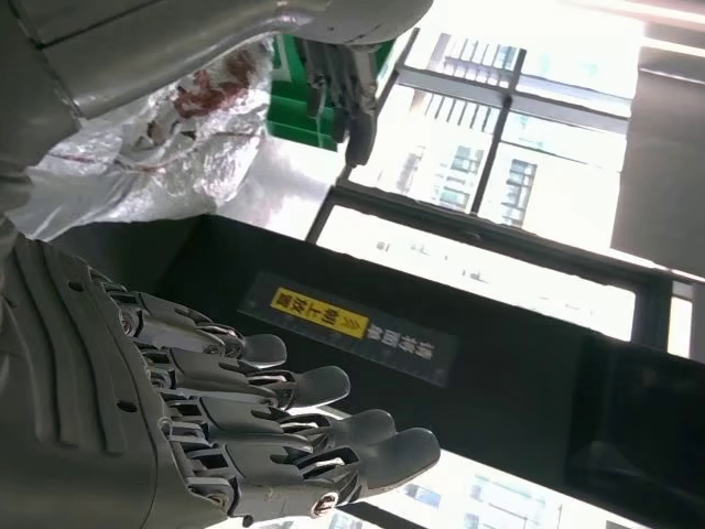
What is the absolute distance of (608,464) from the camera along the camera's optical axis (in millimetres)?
383

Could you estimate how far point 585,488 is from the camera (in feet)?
1.23

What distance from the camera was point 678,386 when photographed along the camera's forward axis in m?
0.41

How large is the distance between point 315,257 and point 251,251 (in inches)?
2.62

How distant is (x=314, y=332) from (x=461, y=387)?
0.14 metres

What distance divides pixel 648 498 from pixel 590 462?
0.149 ft

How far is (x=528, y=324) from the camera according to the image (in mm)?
440

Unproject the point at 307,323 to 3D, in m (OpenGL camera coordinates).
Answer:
(-0.043, -0.056, -0.447)

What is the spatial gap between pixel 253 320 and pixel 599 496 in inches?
12.74

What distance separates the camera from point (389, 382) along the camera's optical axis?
1.371 ft

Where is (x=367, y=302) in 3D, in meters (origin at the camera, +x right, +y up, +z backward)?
(0.014, -0.036, -0.454)

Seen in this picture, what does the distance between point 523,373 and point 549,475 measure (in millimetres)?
83

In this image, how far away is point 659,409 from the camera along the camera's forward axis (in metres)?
0.40

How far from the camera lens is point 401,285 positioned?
46.2 cm

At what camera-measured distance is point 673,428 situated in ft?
1.30

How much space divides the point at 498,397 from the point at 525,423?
3.0 cm

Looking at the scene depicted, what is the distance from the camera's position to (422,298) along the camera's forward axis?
0.46 meters

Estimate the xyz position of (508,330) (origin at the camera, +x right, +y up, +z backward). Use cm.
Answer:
(14.1, -6.0, -43.8)
